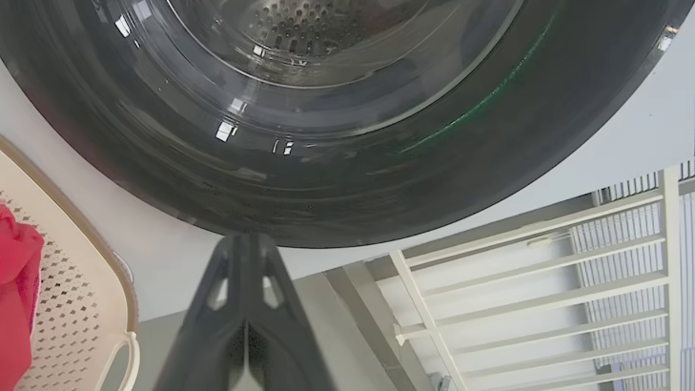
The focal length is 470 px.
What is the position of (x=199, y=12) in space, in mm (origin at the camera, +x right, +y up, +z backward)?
(-128, 162, -388)

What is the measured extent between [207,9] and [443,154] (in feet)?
0.786

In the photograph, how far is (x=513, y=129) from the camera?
397 mm

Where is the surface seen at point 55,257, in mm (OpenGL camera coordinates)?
(-319, -69, -454)

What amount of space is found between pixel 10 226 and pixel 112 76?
0.182 metres

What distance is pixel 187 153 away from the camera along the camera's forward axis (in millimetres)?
415

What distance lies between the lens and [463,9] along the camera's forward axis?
385 millimetres

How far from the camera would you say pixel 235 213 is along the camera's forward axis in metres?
0.425

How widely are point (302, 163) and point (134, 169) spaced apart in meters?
0.159

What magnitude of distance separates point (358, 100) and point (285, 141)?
0.247ft

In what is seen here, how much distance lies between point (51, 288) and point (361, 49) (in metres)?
0.419

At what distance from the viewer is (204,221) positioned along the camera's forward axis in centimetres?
42.3

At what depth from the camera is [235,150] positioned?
1.396ft

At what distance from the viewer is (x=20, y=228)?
1.331 ft

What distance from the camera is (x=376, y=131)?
42.8 centimetres

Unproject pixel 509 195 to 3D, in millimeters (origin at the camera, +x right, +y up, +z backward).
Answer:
(129, 0, -413)

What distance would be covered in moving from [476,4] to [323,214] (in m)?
0.210

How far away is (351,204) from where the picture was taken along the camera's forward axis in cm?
43.2
